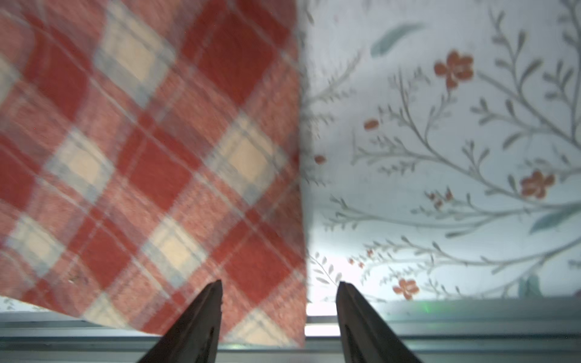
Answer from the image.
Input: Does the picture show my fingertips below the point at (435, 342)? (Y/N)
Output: N.
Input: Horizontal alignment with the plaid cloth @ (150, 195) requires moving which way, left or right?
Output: Left, as far as I can tell.
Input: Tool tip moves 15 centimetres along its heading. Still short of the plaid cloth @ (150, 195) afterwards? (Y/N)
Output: N
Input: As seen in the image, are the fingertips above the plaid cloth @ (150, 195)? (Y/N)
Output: N.
